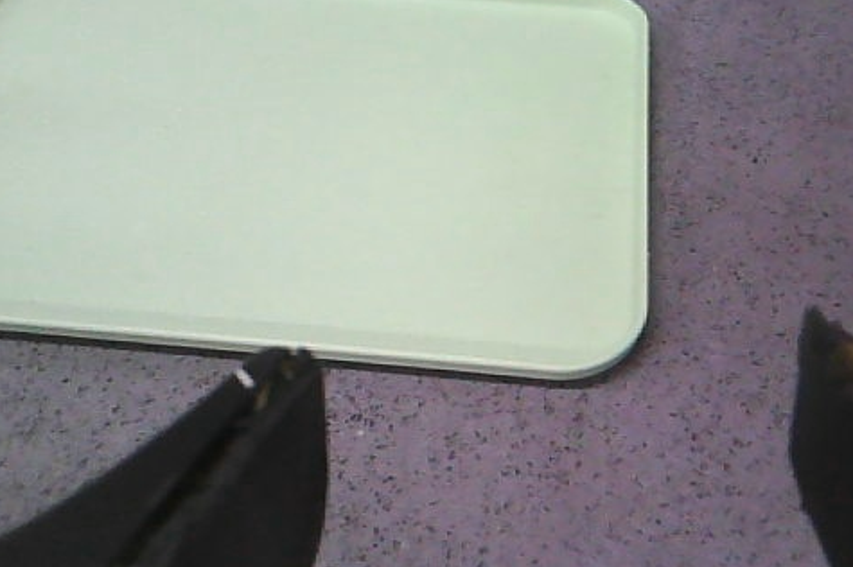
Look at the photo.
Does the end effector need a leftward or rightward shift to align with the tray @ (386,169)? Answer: left
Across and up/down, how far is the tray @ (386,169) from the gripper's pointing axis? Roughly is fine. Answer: 73 mm to the left, then 76 mm down
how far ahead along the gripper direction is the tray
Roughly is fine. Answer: 283 mm
